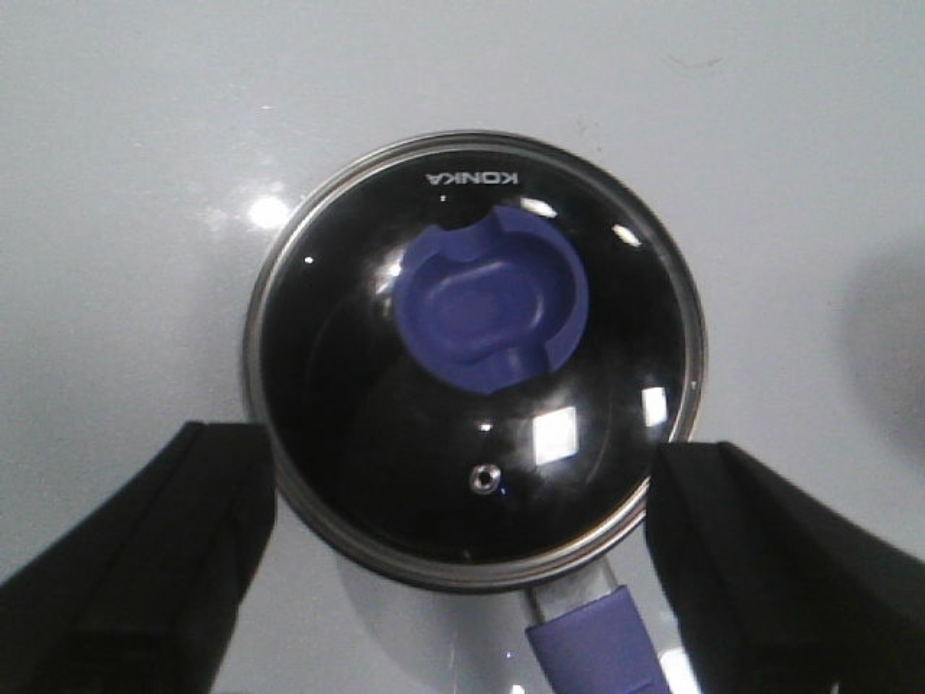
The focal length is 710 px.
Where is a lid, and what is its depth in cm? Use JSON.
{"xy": [473, 347], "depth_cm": 21.2}
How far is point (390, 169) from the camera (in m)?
0.284
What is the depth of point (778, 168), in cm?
39.6
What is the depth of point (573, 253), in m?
0.223
